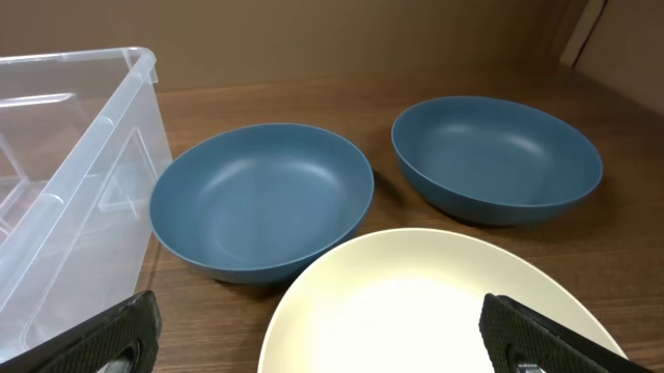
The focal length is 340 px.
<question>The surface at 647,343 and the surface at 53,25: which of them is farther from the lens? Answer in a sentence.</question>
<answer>The surface at 53,25, it's more distant.</answer>
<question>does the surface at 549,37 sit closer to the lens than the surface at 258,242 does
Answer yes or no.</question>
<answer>no</answer>
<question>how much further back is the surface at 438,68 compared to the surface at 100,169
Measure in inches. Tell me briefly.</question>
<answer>Roughly 15 in farther from the camera.</answer>
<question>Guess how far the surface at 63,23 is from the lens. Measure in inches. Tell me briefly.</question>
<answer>Close to 19 in.</answer>
